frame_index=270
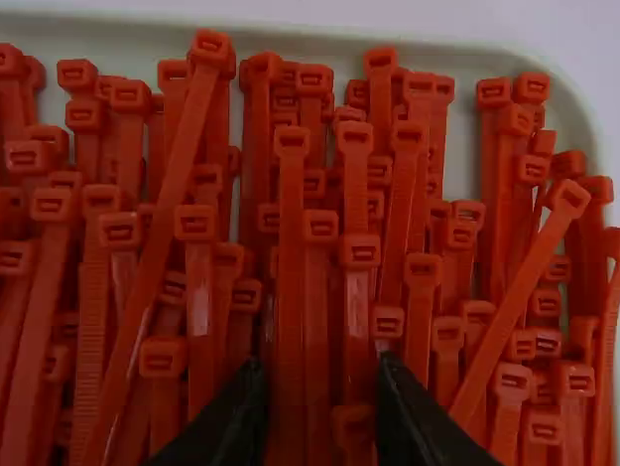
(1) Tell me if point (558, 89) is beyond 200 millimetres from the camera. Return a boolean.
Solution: False
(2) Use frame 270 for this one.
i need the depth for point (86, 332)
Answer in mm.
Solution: 89 millimetres
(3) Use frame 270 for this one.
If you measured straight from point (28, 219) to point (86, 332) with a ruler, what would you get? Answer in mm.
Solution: 32 millimetres
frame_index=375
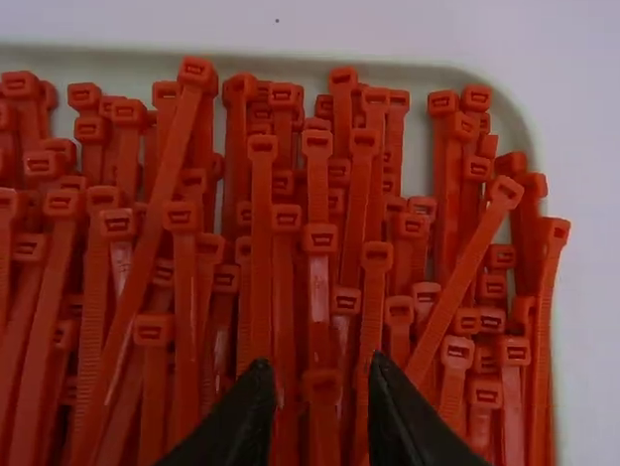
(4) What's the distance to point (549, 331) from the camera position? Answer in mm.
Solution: 116 millimetres
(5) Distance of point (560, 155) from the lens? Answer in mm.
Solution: 143 millimetres
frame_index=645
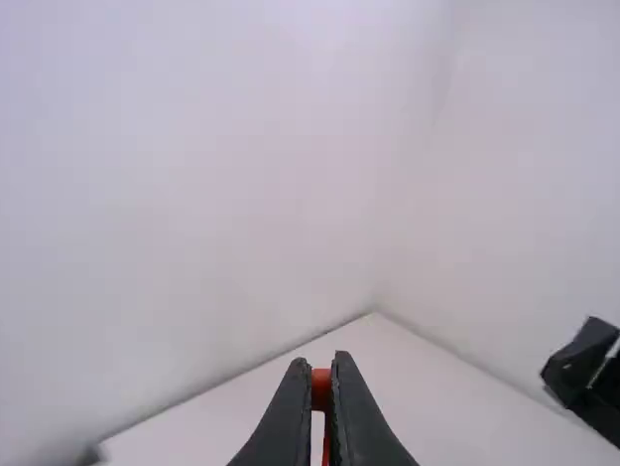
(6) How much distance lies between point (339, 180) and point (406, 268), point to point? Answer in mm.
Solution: 406 millimetres
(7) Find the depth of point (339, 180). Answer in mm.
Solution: 759 millimetres
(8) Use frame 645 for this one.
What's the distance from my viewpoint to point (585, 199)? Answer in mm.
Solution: 805 millimetres
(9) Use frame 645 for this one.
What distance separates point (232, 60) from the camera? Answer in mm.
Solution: 471 millimetres
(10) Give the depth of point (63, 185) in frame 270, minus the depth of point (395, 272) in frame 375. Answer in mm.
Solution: -21 millimetres
